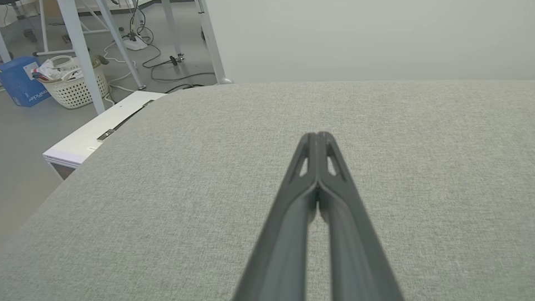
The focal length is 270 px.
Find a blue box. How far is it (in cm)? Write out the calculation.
Pixel: (28, 91)
Opposite edges: (13, 59), (33, 104)
Span in pixels = √((33 − 13)² + (104 − 59)²) = 49 px
Physical span ≈ 22.3 cm
Distance from the camera = focal length × physical span / span in pixels = 270 × 22.3 / 49 = 122.9 cm
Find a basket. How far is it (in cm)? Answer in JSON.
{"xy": [67, 90], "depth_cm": 117.1}
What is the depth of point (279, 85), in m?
0.474
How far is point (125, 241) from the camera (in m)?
0.243
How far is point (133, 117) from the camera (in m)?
0.454
